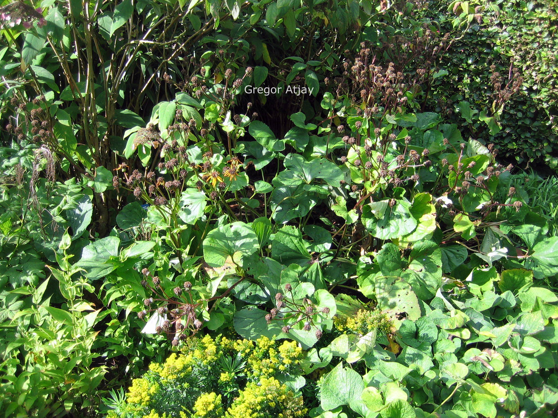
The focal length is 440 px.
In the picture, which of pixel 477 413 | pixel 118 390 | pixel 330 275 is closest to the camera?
pixel 477 413

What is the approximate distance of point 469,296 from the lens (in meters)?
2.25

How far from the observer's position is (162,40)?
2600 mm

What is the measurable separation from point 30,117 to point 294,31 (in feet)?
4.73

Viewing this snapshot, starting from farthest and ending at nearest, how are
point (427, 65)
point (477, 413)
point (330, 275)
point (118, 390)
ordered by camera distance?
point (427, 65) → point (330, 275) → point (118, 390) → point (477, 413)

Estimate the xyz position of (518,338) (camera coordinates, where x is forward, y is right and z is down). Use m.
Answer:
(1.79, 0.97, 0.52)

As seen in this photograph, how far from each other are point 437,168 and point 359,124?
76cm

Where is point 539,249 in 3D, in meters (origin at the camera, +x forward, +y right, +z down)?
(2.29, 1.35, 0.21)

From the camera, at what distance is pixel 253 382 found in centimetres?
163

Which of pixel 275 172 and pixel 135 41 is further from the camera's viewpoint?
pixel 275 172

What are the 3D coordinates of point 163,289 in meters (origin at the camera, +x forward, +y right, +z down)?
(1.92, -0.50, 0.35)

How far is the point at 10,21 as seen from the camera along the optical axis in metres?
1.68

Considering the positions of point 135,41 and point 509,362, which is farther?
point 135,41

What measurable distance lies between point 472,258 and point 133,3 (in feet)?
8.04

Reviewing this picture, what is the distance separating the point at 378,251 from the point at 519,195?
3.18 ft

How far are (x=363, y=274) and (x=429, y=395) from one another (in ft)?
2.23

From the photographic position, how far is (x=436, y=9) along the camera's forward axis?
425 centimetres

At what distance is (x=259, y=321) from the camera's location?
6.56 feet

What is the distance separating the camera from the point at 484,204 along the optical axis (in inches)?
86.7

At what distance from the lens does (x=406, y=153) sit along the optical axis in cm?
252

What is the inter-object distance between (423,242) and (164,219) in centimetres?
126

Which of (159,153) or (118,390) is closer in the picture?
(118,390)

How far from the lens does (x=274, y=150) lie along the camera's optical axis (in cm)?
249
